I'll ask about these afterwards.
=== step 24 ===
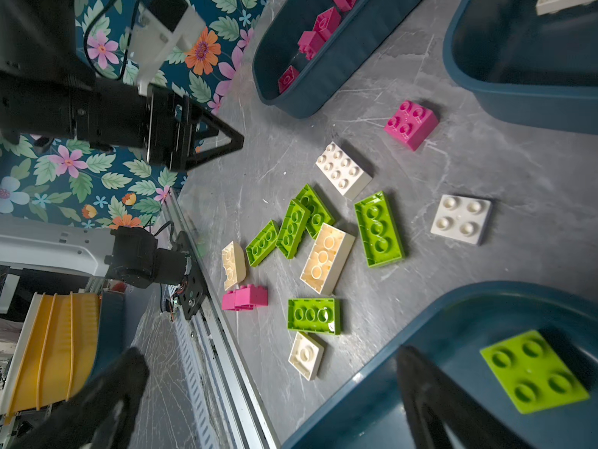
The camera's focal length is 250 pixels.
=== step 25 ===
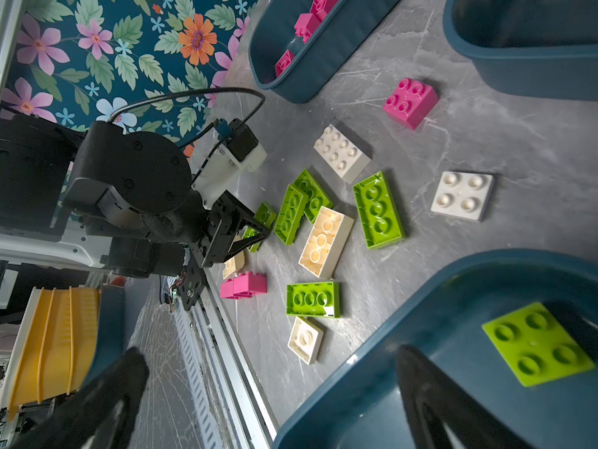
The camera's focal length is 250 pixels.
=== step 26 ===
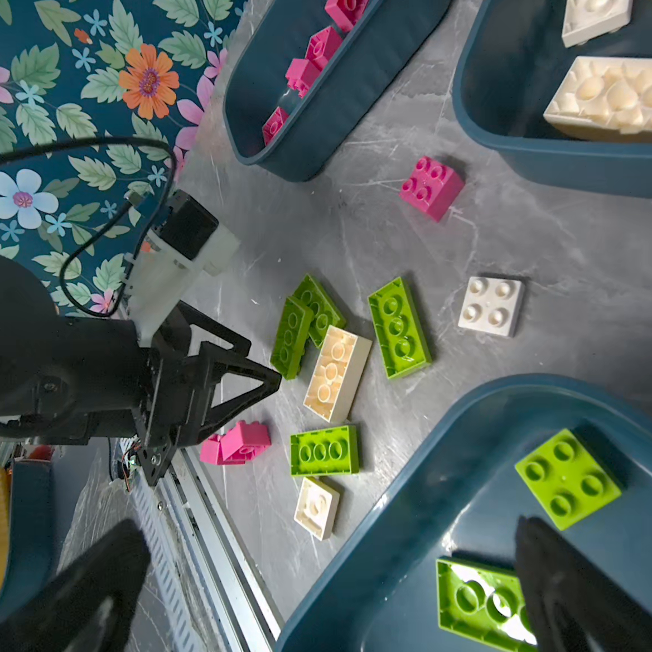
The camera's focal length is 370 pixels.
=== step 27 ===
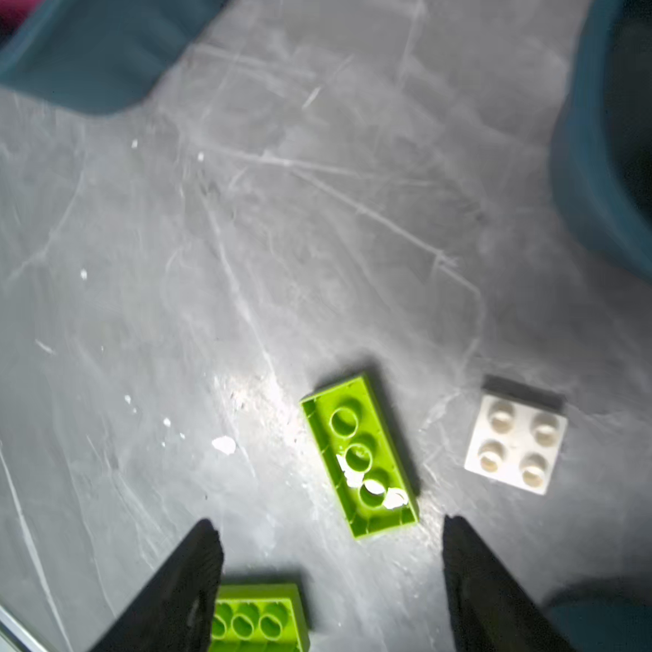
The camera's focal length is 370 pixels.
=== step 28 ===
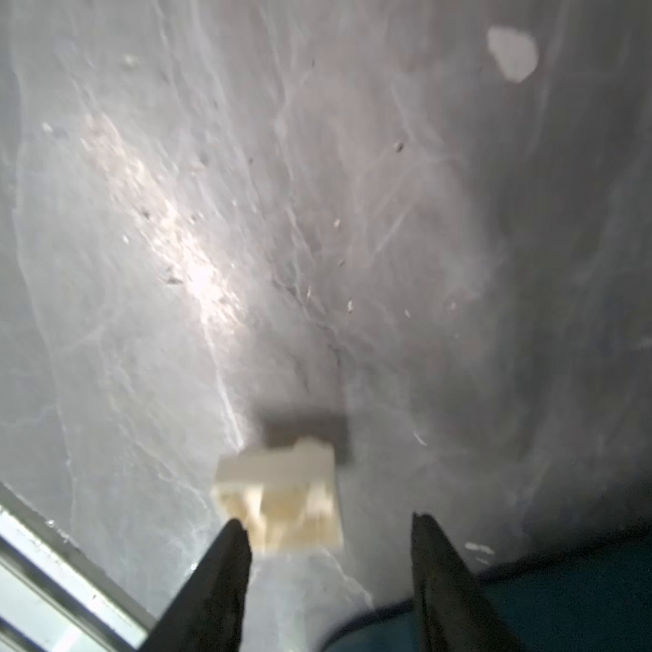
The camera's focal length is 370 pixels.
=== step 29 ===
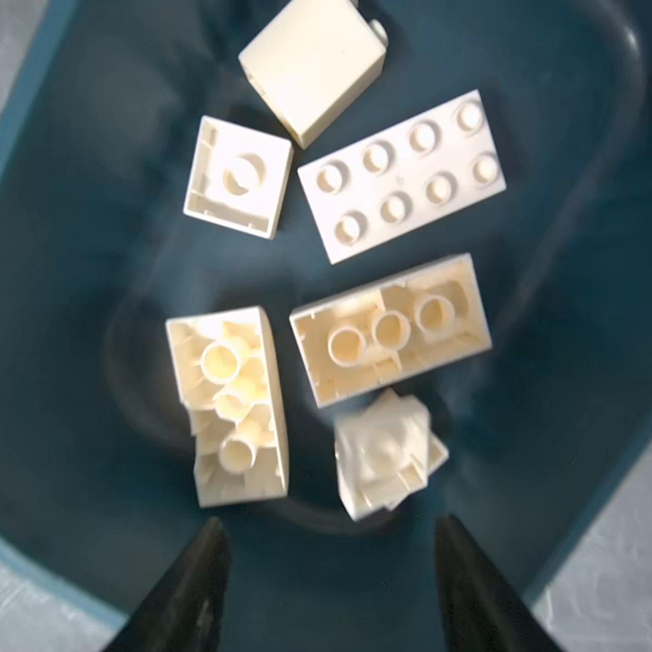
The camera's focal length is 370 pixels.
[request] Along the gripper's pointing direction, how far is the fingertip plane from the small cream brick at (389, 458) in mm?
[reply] 38 mm.
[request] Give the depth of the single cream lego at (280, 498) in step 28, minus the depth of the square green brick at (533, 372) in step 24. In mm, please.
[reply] -27 mm.
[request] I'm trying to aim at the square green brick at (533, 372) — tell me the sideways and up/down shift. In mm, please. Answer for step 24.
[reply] 146 mm right; 47 mm down.
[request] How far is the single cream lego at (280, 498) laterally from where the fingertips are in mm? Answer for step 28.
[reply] 12 mm left.
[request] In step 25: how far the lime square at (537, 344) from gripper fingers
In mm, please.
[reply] 150 mm.
